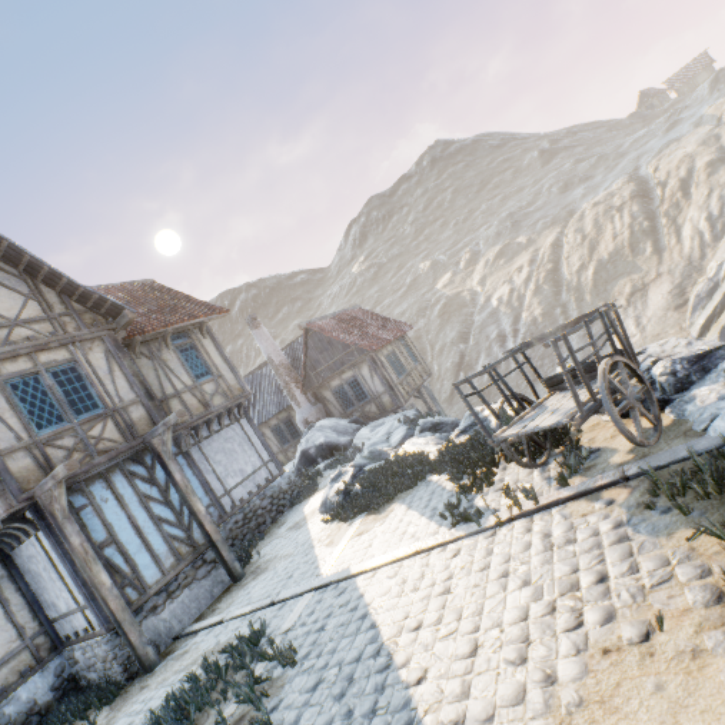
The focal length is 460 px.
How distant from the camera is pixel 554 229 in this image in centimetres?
6094

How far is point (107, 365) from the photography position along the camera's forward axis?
10.8 metres

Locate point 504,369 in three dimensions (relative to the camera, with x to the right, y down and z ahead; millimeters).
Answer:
(13443, 799, 45100)

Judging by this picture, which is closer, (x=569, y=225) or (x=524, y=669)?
(x=524, y=669)

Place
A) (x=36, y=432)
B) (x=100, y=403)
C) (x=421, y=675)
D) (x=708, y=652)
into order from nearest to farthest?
(x=708, y=652) → (x=421, y=675) → (x=36, y=432) → (x=100, y=403)

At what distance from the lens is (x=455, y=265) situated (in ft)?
248

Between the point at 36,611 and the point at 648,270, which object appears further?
the point at 648,270

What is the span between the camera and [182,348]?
14456mm

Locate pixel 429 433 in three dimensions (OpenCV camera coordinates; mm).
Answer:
(1767, 1951, 12416)

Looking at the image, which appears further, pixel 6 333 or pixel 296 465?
pixel 296 465

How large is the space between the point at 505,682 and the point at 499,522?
2.53m

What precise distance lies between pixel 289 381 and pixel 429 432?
1238cm

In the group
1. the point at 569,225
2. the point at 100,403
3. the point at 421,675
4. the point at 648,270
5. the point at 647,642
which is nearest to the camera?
the point at 647,642

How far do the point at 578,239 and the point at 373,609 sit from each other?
176ft

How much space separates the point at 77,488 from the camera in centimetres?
912

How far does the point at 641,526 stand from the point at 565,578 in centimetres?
90

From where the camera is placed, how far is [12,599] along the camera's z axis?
9079mm

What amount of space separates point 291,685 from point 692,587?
4.33 meters

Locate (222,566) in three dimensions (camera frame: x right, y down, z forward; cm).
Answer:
(-343, 500, 1078)

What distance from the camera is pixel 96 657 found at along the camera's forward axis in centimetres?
848

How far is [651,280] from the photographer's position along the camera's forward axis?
130 ft

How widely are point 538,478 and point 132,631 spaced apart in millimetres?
7824

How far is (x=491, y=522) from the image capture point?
6246 mm
